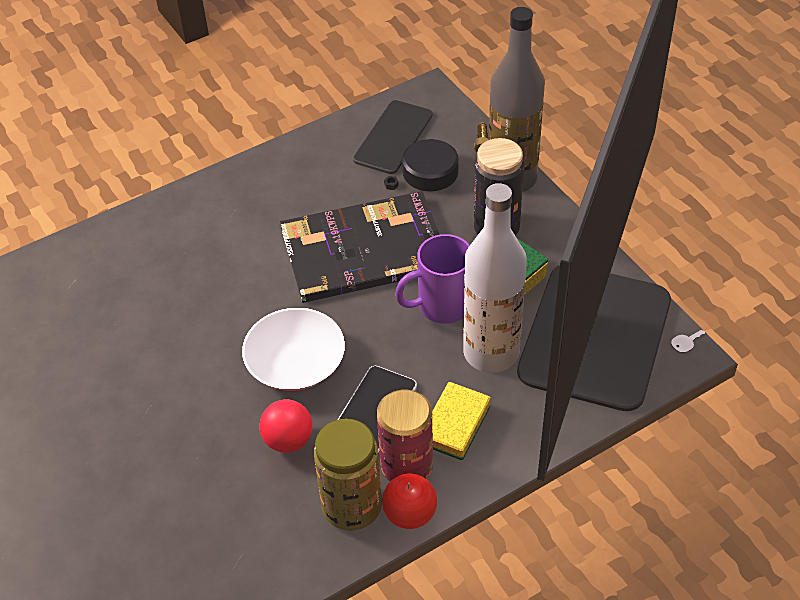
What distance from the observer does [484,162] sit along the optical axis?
1689 mm

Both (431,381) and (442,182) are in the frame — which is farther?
(442,182)

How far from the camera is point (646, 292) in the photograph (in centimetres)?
171.7

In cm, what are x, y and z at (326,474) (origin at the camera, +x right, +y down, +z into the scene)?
(-8.4, 19.9, 141.3)

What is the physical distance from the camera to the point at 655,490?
2.478 meters

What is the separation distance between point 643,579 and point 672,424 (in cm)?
36.6

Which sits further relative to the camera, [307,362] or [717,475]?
[717,475]

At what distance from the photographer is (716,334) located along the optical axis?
2.724m

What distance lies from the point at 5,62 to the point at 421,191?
1966mm

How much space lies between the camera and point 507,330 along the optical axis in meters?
1.585

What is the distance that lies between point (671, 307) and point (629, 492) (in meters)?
0.856

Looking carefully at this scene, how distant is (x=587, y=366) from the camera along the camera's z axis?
5.377 feet

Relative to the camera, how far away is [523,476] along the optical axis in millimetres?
1546

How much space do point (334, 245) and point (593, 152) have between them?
4.823ft

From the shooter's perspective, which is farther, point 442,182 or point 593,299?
point 442,182

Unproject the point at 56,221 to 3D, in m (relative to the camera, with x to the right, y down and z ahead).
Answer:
(-0.831, -0.190, 3.002)

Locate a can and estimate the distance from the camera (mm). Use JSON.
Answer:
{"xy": [430, 165], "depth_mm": 1854}

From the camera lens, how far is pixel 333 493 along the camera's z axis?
1438 millimetres
